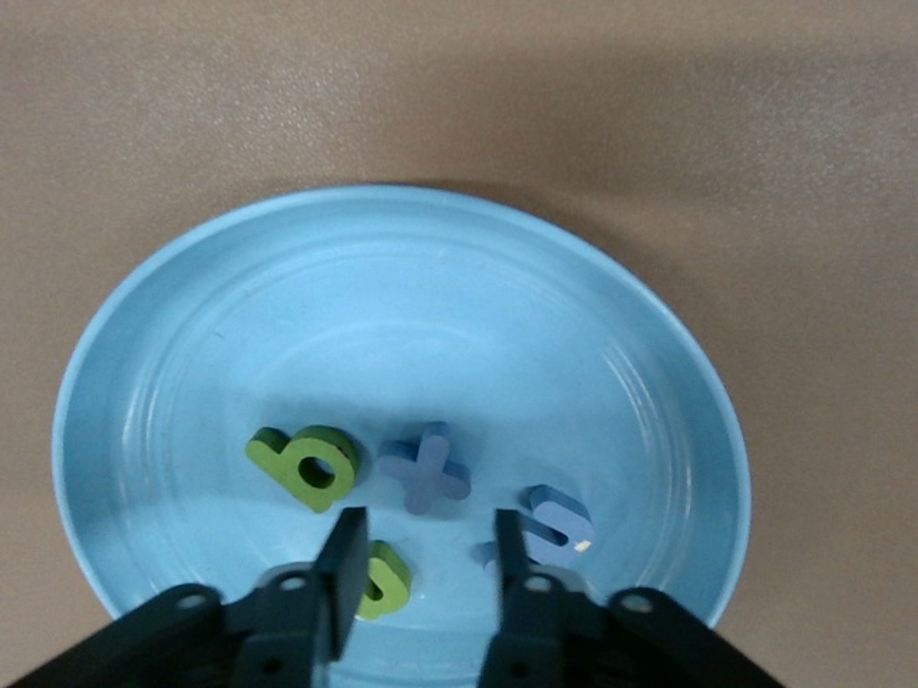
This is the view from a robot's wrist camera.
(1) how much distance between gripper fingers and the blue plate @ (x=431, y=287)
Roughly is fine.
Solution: 8 cm.
